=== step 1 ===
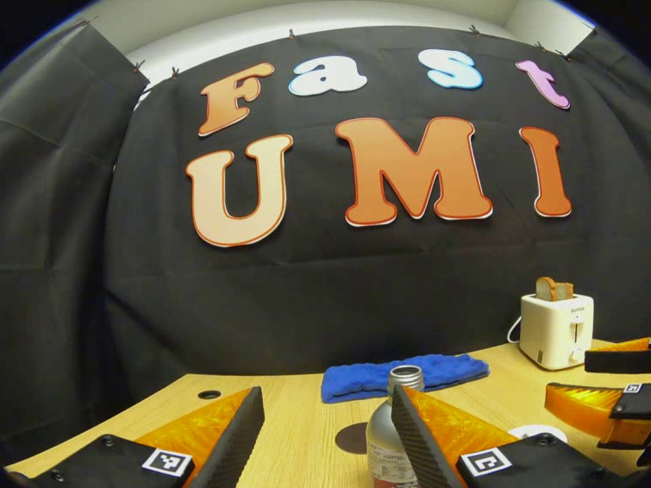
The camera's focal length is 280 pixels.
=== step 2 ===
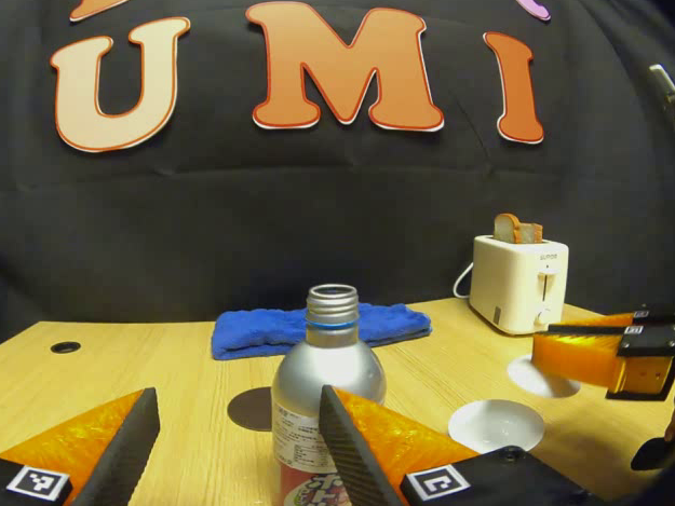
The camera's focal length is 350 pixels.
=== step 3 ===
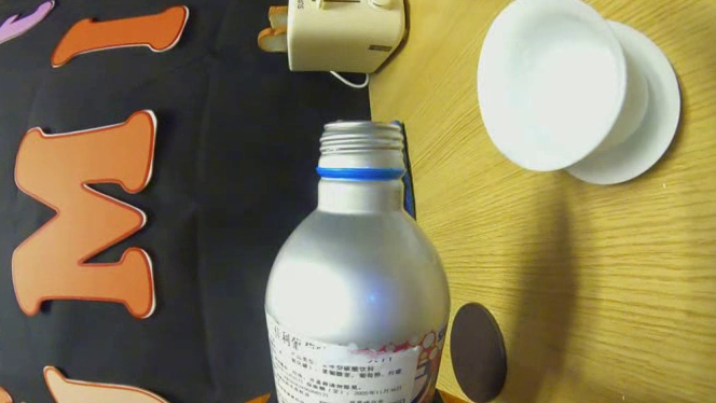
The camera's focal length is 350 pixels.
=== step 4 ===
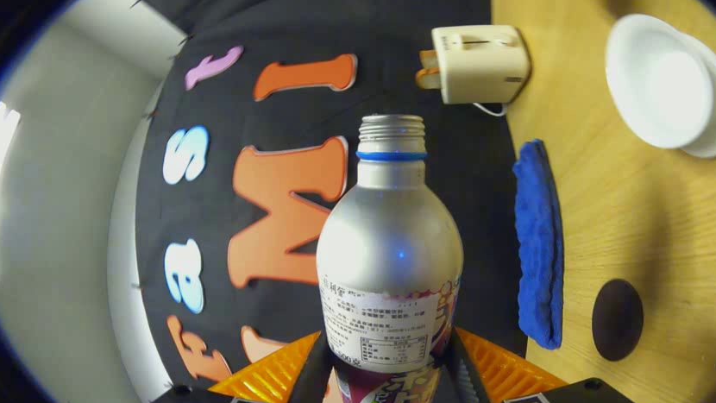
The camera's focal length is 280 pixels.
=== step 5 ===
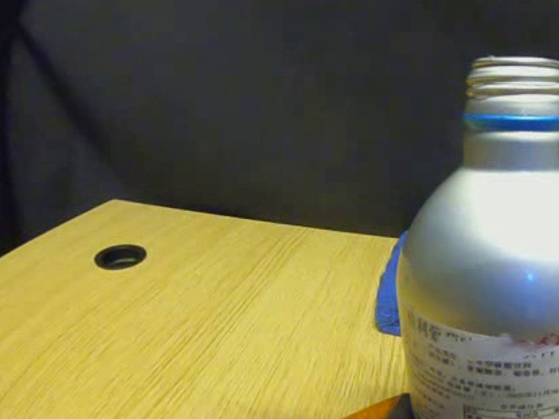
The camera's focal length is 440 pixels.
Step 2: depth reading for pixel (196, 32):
46.7 cm
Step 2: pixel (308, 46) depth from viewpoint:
52.4 cm
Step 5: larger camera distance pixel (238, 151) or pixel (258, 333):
Pixel (238, 151)
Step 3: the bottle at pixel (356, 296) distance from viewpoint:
8.6 cm
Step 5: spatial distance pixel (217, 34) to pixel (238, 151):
15.8 cm
